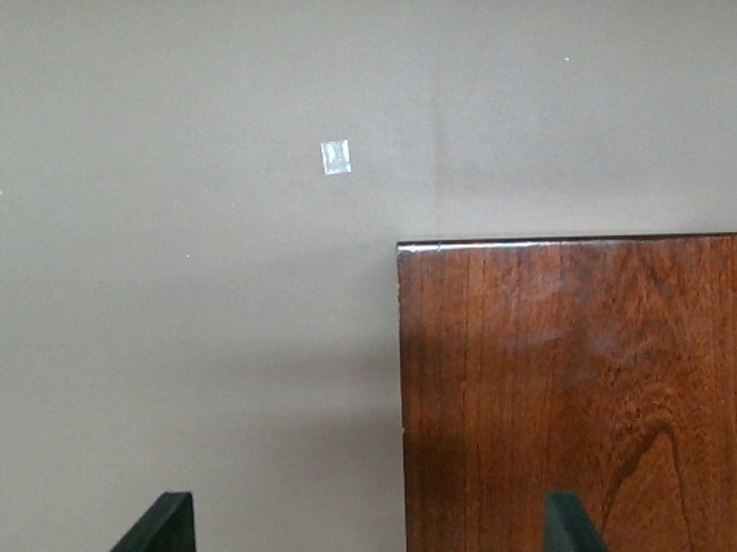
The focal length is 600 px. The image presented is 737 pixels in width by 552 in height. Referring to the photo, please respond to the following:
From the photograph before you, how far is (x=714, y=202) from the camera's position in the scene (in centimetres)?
53.3

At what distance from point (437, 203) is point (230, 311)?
22.0cm

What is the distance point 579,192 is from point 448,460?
0.992 ft

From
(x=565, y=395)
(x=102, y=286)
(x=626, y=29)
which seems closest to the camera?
(x=565, y=395)

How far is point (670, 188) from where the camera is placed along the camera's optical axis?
1.755ft

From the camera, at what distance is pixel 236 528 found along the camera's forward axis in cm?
58.7

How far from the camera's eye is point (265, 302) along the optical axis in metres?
0.569

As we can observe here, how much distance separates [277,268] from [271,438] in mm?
165

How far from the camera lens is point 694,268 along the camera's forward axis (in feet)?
1.107

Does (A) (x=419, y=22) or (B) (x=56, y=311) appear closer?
(A) (x=419, y=22)

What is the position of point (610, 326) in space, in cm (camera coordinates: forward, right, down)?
(34.3, 14.3, 3.0)

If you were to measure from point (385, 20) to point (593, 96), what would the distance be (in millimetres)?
201

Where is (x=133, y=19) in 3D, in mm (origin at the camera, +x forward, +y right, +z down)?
(556, -214, -234)

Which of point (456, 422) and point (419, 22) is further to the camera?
point (419, 22)

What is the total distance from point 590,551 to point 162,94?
0.548 m

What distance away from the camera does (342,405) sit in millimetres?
571

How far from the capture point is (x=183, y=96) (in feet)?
1.833

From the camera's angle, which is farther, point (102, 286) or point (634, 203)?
point (102, 286)

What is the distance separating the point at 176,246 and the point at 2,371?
21.0 cm

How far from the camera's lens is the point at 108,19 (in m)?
0.558

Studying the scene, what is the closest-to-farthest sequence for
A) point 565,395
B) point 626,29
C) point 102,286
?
point 565,395 → point 626,29 → point 102,286

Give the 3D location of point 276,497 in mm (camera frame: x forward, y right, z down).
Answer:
(582, -89, 215)

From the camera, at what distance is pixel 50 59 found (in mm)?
565
